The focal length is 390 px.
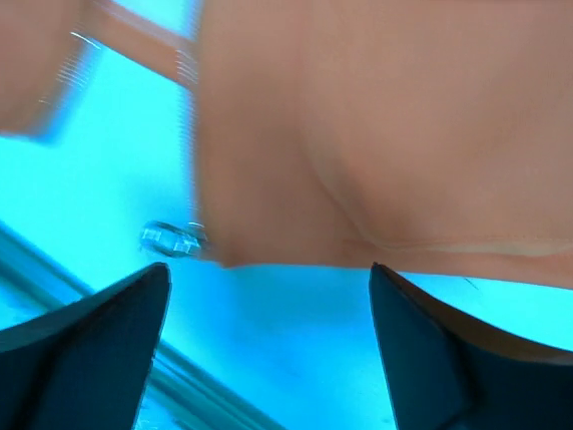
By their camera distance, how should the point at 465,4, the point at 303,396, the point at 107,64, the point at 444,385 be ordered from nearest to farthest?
the point at 444,385, the point at 465,4, the point at 107,64, the point at 303,396

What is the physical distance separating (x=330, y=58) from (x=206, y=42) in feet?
0.203

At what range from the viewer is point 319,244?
0.218 metres

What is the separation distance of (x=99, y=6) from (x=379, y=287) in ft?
0.636

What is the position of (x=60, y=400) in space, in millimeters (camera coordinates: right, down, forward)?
(-46, 38, 77)

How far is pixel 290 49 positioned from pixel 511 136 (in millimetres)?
115

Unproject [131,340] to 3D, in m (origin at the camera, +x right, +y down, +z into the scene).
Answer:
(-0.045, 0.037, 0.113)

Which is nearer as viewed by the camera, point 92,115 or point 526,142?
point 526,142

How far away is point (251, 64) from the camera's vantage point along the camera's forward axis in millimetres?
198

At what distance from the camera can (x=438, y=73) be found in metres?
0.185

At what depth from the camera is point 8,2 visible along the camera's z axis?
207 millimetres

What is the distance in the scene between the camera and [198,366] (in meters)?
0.259

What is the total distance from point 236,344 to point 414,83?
183 millimetres

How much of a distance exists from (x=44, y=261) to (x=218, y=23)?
0.612 ft

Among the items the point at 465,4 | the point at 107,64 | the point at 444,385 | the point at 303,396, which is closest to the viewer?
the point at 444,385

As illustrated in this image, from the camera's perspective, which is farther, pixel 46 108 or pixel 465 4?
pixel 46 108

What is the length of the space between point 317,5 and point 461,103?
0.082 metres

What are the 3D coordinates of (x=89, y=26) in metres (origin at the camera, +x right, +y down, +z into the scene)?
(-0.102, -0.098, 0.205)

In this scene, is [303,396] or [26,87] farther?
[303,396]

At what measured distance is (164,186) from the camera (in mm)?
226

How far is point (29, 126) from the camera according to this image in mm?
228

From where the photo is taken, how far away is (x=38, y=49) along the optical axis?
0.212 meters

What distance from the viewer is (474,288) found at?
8.37 inches
